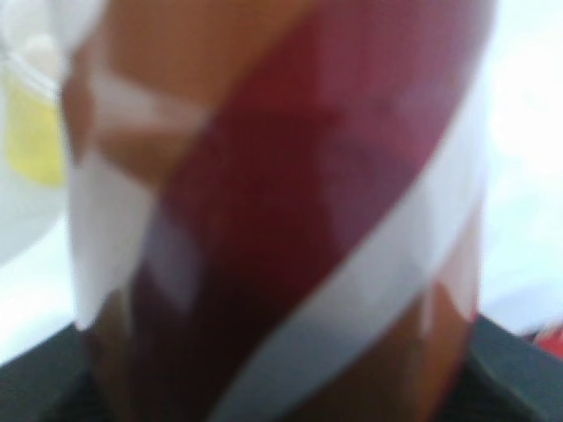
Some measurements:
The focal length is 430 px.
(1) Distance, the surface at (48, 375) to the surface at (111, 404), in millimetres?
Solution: ~11 millimetres
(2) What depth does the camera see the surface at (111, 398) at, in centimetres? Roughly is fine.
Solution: ~7 centimetres
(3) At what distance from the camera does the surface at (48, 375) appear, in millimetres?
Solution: ~67 millimetres
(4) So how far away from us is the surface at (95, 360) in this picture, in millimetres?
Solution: ~71 millimetres
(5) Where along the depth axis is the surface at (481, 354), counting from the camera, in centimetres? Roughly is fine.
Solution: ~7 centimetres
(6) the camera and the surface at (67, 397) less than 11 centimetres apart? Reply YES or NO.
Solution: YES
